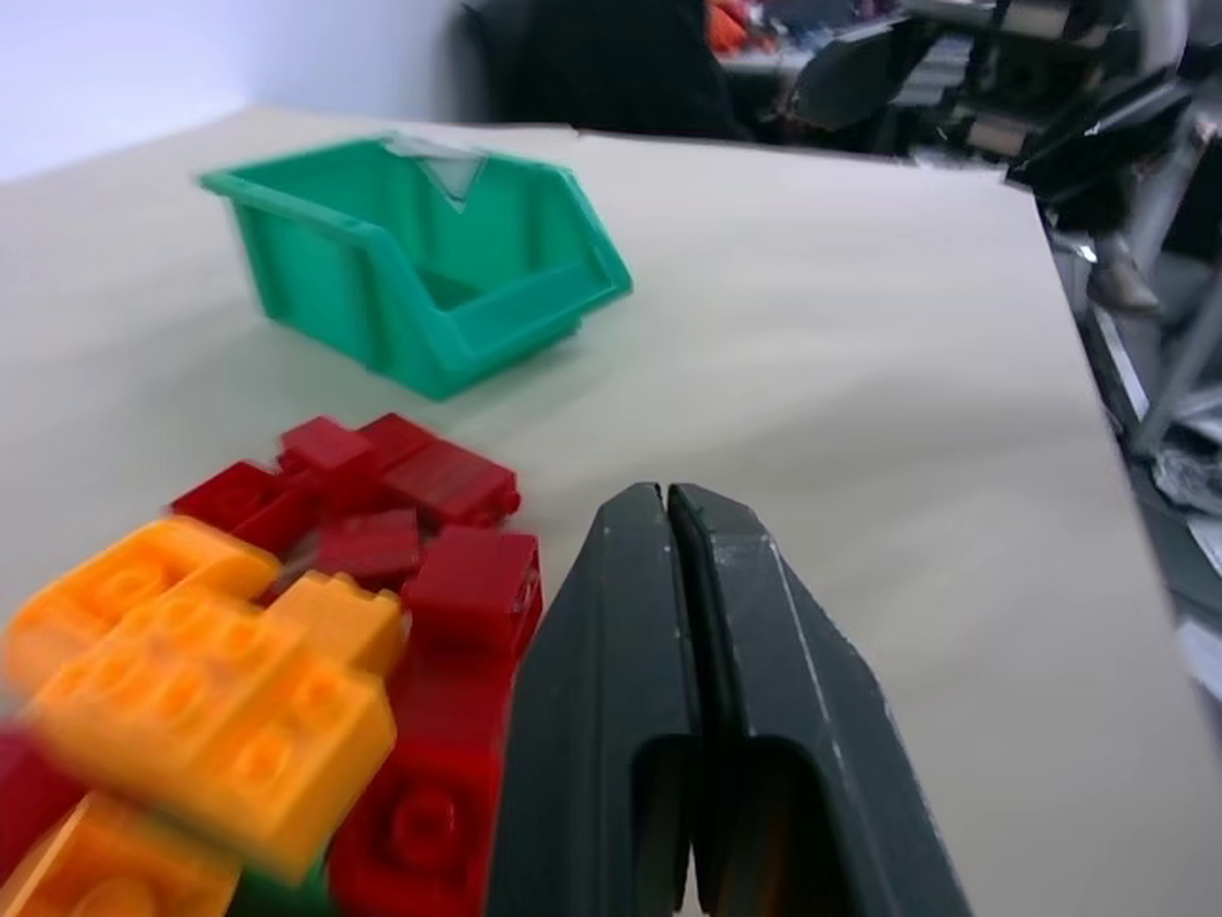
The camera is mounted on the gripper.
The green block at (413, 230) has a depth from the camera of 0.398 meters.
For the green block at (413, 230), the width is 0.162 meters.
